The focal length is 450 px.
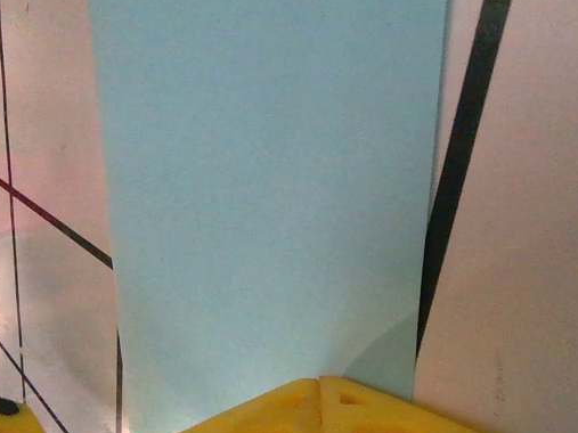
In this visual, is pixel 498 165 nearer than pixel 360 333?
Yes

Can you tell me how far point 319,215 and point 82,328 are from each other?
0.13m

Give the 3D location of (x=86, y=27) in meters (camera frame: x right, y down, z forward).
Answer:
(-0.061, -0.057, 0.140)

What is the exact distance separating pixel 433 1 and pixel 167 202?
8.3 centimetres

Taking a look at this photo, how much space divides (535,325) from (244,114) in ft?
0.22

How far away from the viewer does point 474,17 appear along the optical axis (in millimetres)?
63

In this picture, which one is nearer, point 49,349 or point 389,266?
point 389,266

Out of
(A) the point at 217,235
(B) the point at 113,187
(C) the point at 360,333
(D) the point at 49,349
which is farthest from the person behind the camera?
(D) the point at 49,349

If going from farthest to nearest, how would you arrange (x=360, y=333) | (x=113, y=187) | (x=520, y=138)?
(x=113, y=187), (x=360, y=333), (x=520, y=138)

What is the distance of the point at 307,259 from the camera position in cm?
9.0

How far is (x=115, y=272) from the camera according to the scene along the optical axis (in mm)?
148

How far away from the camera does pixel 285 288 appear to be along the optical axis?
9.6 centimetres

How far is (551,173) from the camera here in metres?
0.06

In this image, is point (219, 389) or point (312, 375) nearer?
point (312, 375)

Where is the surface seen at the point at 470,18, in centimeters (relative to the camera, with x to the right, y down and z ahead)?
(2.6, -2.8, 6.3)

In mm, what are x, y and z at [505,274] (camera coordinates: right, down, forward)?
(32, 8, 64)

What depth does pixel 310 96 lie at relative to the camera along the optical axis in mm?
85

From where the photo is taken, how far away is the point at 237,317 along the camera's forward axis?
0.11 m

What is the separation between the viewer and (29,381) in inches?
9.20

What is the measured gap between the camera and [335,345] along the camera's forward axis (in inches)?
3.47

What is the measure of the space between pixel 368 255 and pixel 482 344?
2.4 cm

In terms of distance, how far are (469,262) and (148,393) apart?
0.12 metres

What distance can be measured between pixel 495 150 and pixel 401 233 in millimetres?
20
